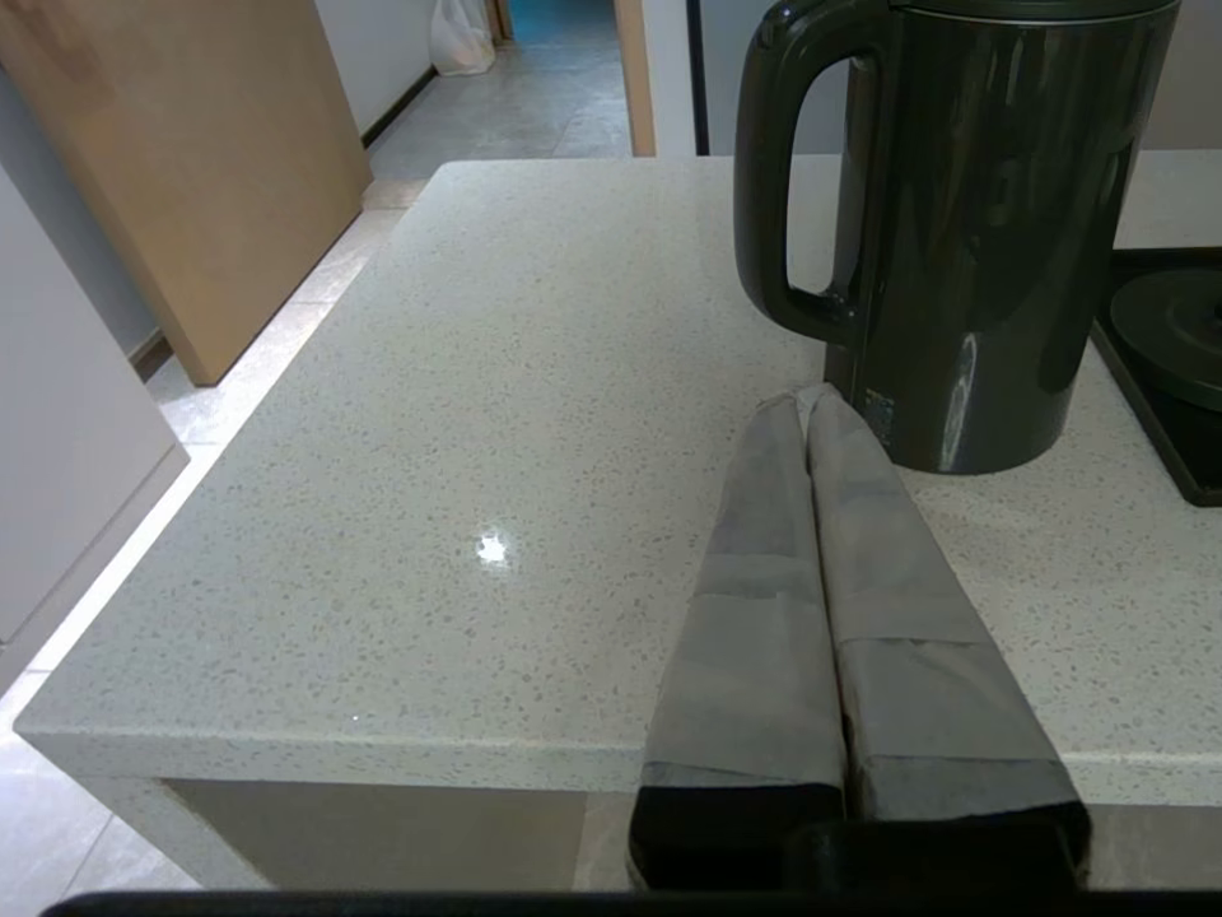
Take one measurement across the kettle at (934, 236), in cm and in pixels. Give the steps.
True span ≈ 17.2 cm
Endpoints: (735, 236), (1113, 236)
Apparent span = 1113 - 735 = 378 px
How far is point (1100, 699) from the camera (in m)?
0.344
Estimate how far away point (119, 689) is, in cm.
35.8
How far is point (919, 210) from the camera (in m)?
0.359
